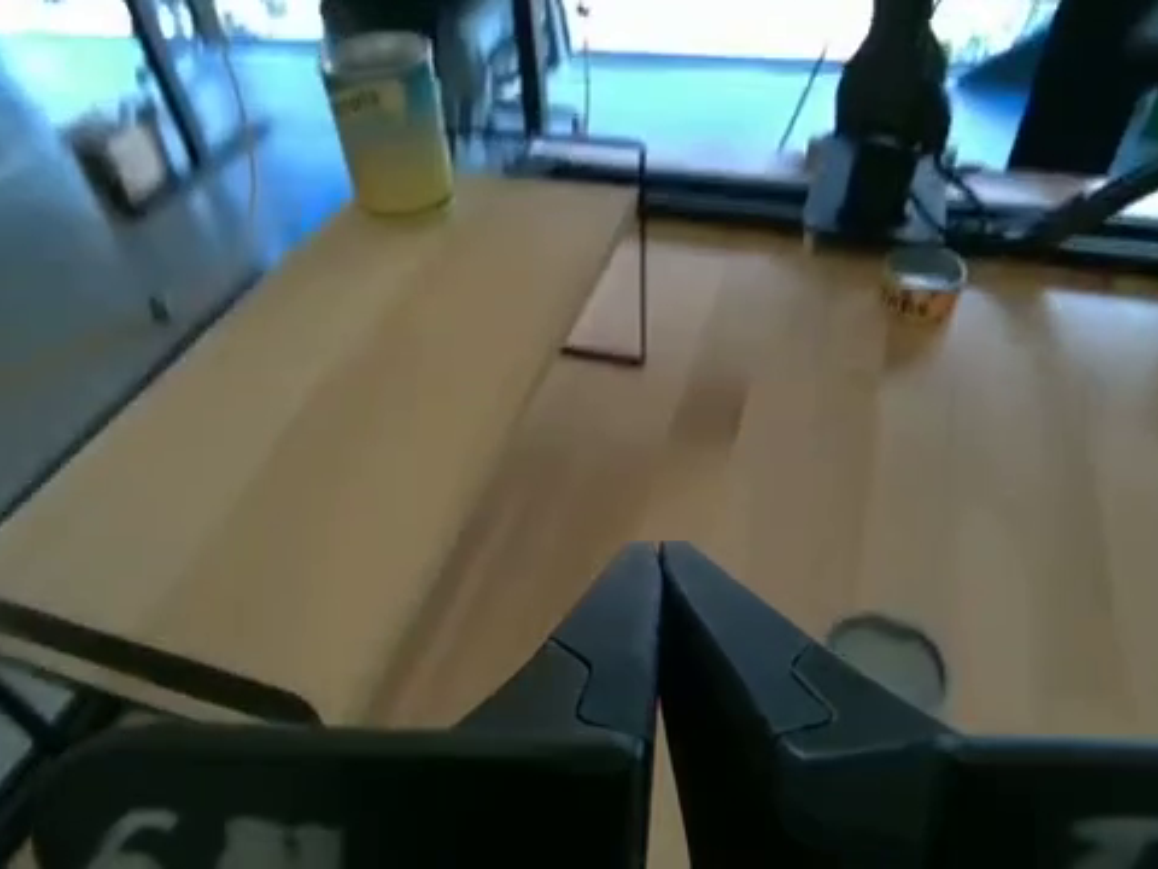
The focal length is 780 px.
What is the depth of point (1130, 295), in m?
0.651
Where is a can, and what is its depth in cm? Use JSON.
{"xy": [382, 80], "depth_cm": 44.8}
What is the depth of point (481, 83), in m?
2.155
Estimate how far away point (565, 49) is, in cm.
274.6
